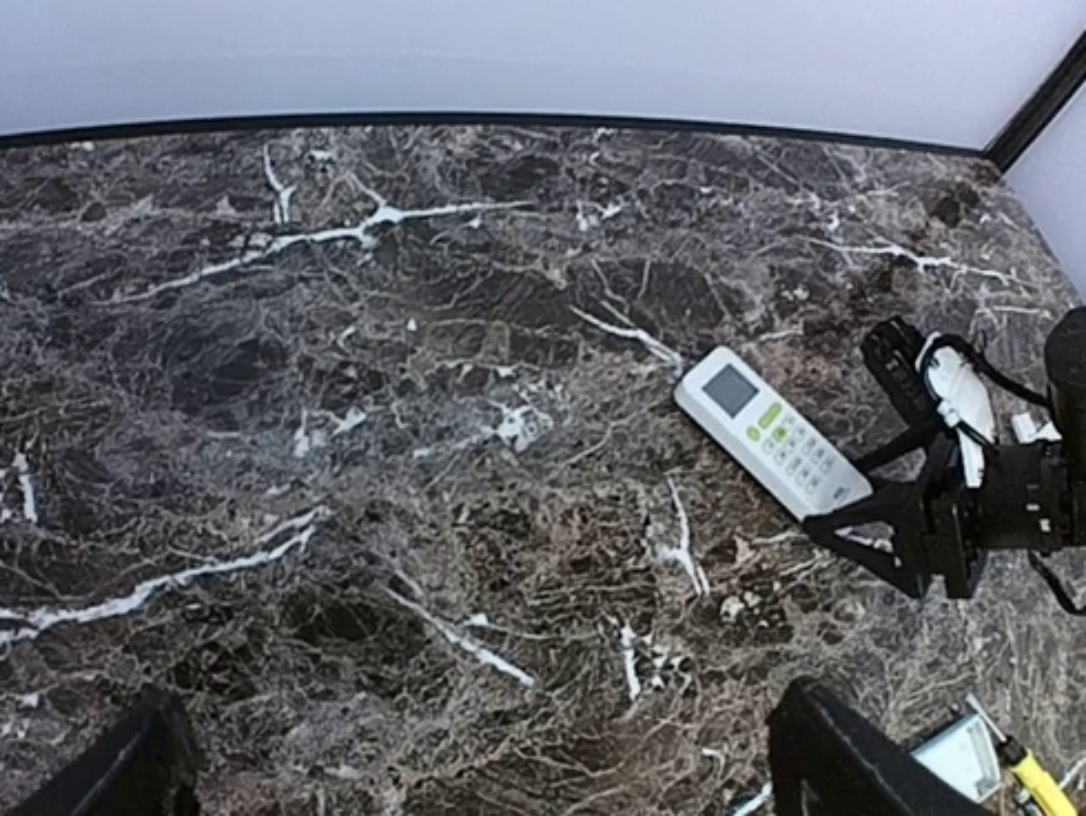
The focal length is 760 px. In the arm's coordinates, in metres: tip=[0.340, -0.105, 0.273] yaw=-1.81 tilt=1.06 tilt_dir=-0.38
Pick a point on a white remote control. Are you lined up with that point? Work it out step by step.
White remote control: pixel (721, 393)
Spot straight below the gripper: (343, 781)
Gap right in the image ≈ 0.211 m
Gap up in the image ≈ 0.218 m
Image right, in the arm's axes = (cos(yaw), sin(yaw)) = (cos(-1.81), sin(-1.81)) = (-0.237, -0.972)
Image up, in the arm's axes = (-sin(yaw), cos(yaw)) = (0.972, -0.237)
Move = gap right × image right + gap up × image up = 0.211 × (-0.237, -0.972) + 0.218 × (0.972, -0.237) = (0.162, -0.257) m
Target = tip + move = (0.340, -0.105) + (0.162, -0.257) = (0.502, -0.362) m
Length of the move = √(0.162² + (-0.257)²) = 0.304 m
Lined up (within 0.02 m)? 0.304 ≥ 0.02, so no
